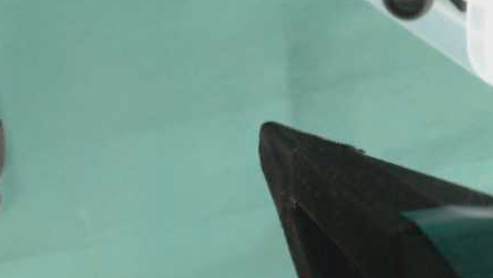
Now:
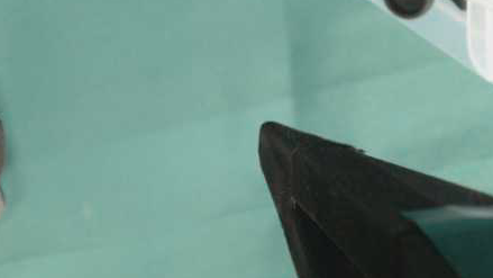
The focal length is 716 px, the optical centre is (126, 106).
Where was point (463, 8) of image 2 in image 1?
[463, 9]
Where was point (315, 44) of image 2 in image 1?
[313, 45]
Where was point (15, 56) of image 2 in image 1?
[11, 55]
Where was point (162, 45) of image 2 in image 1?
[160, 45]
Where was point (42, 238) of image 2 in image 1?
[38, 237]
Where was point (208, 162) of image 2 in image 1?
[205, 163]
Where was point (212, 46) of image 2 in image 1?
[210, 46]
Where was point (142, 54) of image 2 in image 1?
[139, 54]
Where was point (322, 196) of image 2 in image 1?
on the gripper
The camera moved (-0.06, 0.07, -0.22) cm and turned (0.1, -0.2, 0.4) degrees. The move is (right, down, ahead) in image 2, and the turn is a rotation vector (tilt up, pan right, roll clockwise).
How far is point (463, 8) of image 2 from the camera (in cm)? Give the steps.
Match in image 1: (463, 9)
Lens distortion: small
Corrected for the turn = (463, 9) rotated by (-0.1, 0.2, -0.4) degrees = (465, 8)
Shift in x = 465 - 463 = 2 px, too small to triangulate
Depth by eye ≈ 27.6 cm
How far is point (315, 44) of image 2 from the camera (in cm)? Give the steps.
Match in image 1: (313, 45)
Lens distortion: small
Corrected for the turn = (313, 45) rotated by (-0.1, 0.2, -0.4) degrees = (315, 45)
Shift in y = 45 - 44 = 1 px, too small to triangulate
Depth by eye ≈ 42.6 cm
